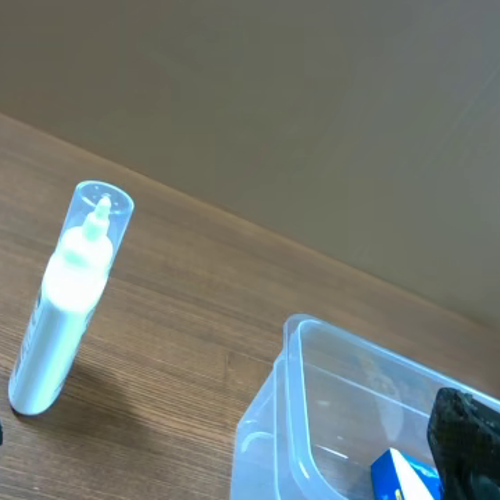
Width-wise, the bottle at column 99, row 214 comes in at 0.03 m.
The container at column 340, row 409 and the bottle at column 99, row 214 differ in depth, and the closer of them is the bottle.
